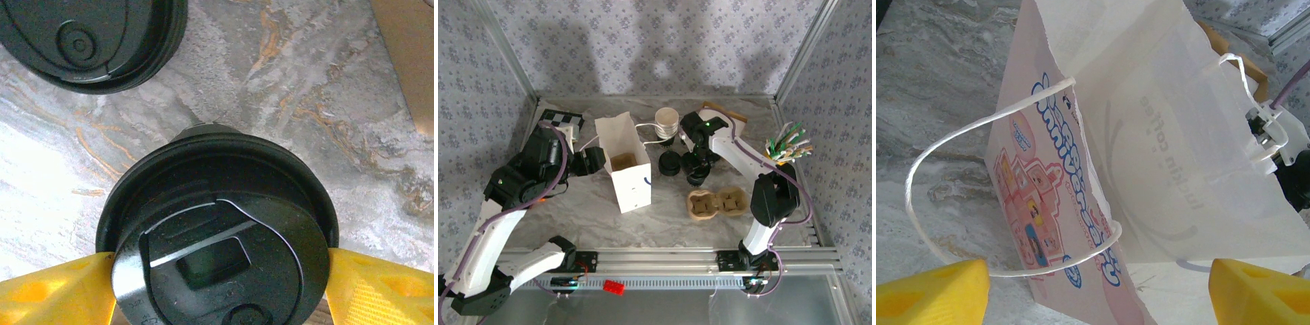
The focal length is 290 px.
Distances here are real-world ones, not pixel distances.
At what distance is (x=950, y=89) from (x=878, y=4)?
140 millimetres

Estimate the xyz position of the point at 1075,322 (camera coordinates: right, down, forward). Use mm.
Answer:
(-25, 217, 388)

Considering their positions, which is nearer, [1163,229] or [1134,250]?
[1163,229]

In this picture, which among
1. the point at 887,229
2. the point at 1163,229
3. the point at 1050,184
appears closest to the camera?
the point at 1050,184

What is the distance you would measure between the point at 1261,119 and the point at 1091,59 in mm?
211

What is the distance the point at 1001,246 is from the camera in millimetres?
383

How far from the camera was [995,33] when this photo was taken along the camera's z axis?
1.580 ft

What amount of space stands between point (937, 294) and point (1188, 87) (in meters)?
0.206

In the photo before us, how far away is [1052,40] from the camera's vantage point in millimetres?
216

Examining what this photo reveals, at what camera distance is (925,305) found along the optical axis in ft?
0.205

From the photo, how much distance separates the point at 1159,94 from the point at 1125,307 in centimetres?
16.6

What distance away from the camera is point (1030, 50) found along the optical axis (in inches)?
6.88

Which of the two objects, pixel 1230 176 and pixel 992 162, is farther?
pixel 992 162

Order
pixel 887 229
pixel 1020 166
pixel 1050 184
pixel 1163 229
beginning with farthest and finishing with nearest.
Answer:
pixel 887 229, pixel 1163 229, pixel 1020 166, pixel 1050 184

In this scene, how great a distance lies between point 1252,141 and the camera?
0.193 meters

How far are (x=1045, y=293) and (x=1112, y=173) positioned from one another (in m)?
0.156

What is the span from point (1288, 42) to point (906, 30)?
3.103 feet

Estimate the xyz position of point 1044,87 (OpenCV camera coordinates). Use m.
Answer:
(-0.029, -0.045, 0.173)

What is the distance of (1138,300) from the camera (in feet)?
0.474

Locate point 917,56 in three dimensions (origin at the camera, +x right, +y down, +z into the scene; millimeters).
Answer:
(-254, -153, 419)

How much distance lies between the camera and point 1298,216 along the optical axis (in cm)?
18.3

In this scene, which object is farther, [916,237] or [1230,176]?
[916,237]

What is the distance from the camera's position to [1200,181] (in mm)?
235
